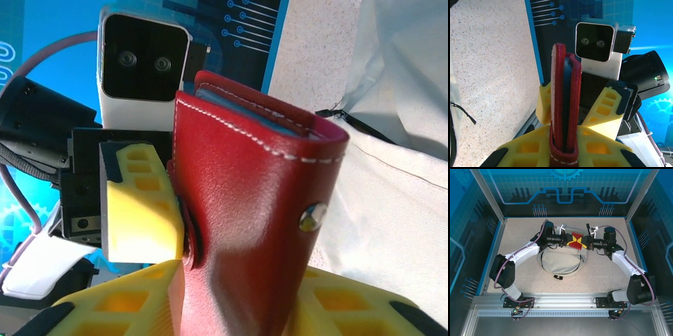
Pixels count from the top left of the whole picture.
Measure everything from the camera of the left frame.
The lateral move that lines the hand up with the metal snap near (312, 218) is 16 mm to the right.
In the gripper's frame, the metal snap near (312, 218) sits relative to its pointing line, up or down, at 40 mm up.
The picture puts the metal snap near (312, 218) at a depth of 54 mm.
